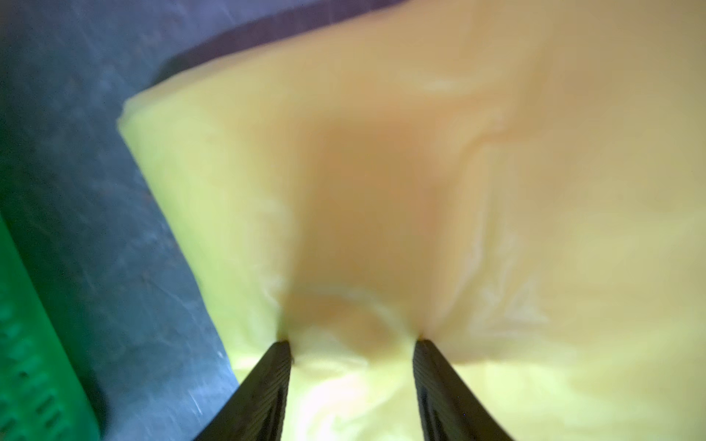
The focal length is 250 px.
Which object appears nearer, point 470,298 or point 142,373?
point 470,298

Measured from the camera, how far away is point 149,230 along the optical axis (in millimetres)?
99

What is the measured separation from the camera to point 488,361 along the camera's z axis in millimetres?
101

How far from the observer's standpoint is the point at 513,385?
0.339 ft

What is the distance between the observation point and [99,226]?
0.099 m

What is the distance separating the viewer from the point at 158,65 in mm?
85

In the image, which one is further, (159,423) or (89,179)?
(159,423)

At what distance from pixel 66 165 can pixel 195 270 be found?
0.059m

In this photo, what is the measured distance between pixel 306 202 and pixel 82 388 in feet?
0.456

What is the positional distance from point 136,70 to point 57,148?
43 millimetres

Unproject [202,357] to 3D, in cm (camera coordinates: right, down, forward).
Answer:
(-6.7, 5.9, 11.3)

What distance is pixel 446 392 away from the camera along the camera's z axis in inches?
2.75

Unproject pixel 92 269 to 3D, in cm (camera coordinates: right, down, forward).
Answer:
(-10.7, 2.0, 10.3)

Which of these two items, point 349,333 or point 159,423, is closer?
point 349,333

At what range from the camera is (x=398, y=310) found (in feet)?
0.318

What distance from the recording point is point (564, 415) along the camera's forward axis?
0.344ft

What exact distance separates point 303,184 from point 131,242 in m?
0.075

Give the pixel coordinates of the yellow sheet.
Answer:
(496, 191)
